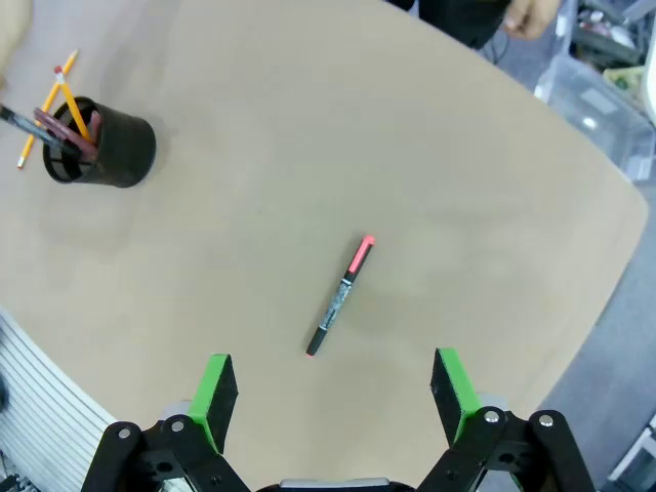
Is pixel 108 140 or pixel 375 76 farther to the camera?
pixel 375 76

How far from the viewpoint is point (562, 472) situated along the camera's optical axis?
6.7 cm

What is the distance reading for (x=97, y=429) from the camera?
1.876 feet

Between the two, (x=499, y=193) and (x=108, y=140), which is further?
(x=499, y=193)

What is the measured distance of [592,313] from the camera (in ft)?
1.14

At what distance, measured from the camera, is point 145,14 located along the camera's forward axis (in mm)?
346

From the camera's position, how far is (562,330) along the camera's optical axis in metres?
0.35

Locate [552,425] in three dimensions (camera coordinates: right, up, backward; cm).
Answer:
(6.3, -4.7, -8.4)

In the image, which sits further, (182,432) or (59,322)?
(59,322)

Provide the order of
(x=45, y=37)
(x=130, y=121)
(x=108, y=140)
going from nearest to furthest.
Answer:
(x=108, y=140) → (x=130, y=121) → (x=45, y=37)

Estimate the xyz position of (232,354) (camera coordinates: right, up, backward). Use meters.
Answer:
(-0.105, -0.104, -0.386)

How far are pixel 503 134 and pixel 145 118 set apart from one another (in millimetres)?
386

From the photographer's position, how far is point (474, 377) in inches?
14.50

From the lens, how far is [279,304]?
37.5cm

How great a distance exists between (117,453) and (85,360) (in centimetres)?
42.8

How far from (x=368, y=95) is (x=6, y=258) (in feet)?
1.78

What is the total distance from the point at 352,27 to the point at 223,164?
0.645 ft

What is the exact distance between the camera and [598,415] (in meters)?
1.32

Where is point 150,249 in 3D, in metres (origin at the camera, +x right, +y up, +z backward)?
(-0.198, 0.010, -0.380)

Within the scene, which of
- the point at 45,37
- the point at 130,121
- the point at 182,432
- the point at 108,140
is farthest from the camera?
the point at 45,37

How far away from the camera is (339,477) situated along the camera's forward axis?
1.300 feet

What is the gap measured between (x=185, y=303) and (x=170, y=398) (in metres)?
0.12

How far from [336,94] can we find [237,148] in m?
0.11
